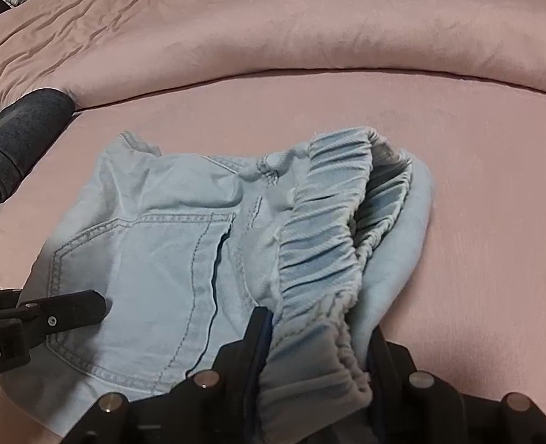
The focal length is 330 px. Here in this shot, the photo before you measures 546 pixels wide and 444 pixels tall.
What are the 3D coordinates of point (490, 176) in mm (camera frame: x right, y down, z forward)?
(146, -33, 185)

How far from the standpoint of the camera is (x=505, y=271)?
0.139 m

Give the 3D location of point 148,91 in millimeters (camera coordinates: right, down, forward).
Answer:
(-180, -183, 416)

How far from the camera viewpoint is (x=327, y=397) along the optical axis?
80 millimetres

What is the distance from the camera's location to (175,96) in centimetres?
38.9

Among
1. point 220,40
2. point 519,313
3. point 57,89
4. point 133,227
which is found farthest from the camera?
point 57,89

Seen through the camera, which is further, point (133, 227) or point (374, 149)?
point (133, 227)

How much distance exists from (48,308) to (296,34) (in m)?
0.333

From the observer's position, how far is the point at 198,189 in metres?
0.194

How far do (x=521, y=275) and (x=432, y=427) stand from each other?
128mm

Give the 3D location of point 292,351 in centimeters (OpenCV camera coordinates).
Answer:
(0.5, 3.7, 9.0)

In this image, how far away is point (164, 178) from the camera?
21.3 centimetres

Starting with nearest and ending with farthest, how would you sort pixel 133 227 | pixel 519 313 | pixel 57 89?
pixel 519 313 → pixel 133 227 → pixel 57 89

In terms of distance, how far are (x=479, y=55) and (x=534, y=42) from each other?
69mm

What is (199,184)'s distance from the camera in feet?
0.644

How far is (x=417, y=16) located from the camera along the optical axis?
26.7cm

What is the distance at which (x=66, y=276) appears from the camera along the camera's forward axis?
0.162m

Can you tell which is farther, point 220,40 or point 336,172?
point 220,40

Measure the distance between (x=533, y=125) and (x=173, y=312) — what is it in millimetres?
314

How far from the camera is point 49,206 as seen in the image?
0.982 feet

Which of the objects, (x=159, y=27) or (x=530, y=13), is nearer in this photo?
(x=530, y=13)

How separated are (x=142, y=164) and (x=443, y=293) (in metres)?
0.210

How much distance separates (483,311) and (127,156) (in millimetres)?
246
